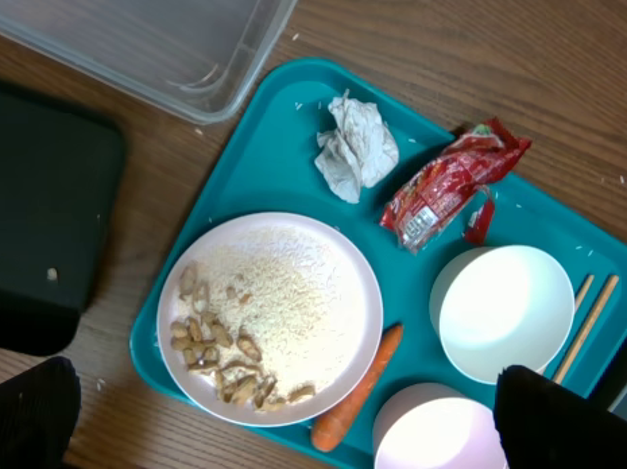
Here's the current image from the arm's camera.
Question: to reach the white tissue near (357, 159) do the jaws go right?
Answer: yes

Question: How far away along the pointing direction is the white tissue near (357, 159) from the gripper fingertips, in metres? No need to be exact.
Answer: about 0.25 m

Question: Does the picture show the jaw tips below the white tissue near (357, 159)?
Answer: yes

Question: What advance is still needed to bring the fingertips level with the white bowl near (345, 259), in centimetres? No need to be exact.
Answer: about 25 cm

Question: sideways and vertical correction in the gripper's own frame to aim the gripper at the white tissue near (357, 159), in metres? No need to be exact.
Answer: 0.05 m to the right / 0.03 m down

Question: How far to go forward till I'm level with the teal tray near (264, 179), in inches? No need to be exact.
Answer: about 11 in

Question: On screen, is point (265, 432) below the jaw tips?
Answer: yes

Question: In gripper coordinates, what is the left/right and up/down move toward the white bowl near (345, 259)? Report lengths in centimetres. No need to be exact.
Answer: 5 cm to the right / 11 cm down

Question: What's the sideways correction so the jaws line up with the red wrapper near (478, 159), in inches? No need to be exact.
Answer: 6 in to the right

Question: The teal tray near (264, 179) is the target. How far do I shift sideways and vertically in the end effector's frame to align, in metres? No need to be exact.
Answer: 0.02 m to the left / 0.05 m down

